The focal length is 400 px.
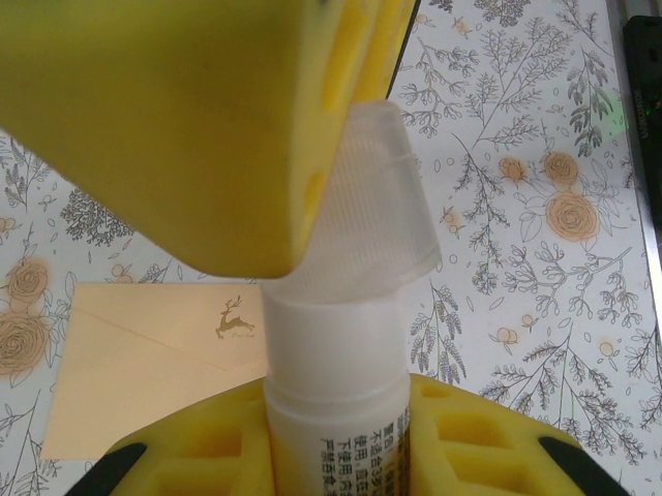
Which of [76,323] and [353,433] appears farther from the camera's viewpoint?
[76,323]

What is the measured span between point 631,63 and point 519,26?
0.099 metres

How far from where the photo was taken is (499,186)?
306mm

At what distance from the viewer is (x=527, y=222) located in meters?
0.297

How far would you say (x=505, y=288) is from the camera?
281mm

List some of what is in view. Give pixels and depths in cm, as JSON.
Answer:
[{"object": "glue stick", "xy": [336, 393], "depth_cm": 5.8}]

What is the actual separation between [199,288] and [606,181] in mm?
316

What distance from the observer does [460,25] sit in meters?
0.357

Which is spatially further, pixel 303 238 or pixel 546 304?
pixel 546 304

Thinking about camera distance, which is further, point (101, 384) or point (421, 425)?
point (101, 384)

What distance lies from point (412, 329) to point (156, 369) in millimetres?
169

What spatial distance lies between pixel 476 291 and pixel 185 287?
0.201 metres

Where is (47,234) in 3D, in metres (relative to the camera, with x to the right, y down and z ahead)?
(-0.208, -0.011, 0.289)

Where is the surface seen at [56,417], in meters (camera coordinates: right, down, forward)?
(-0.174, 0.106, 0.250)

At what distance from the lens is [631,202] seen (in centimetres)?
30.4

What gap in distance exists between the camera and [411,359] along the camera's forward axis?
0.265 m

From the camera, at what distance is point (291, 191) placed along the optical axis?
0.125 ft

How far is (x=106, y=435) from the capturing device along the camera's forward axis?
247 millimetres
